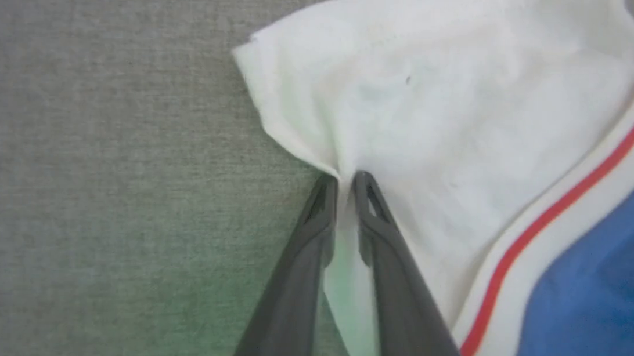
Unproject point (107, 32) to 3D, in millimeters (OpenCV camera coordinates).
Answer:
(-65, -45, 87)

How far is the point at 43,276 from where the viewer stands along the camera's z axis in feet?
0.302

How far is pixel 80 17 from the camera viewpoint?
0.087 m

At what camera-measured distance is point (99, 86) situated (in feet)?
0.289

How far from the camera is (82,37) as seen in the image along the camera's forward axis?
0.087 meters

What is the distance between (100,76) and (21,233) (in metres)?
0.056

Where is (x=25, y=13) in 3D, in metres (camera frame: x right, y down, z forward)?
(-0.092, -0.052, 0.086)

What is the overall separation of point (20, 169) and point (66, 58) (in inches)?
1.48

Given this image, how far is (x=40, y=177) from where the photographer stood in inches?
3.53

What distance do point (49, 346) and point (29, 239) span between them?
35mm

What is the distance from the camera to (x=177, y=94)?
0.089 metres

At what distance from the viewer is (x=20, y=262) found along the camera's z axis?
0.305 feet

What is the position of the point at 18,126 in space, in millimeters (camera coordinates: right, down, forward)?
(-93, -16, 89)

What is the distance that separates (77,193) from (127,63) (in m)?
0.043

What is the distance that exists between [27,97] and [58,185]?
0.096 ft

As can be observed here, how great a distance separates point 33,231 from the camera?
90mm

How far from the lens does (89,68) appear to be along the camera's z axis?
3.45 inches

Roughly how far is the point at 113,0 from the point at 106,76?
0.025 meters
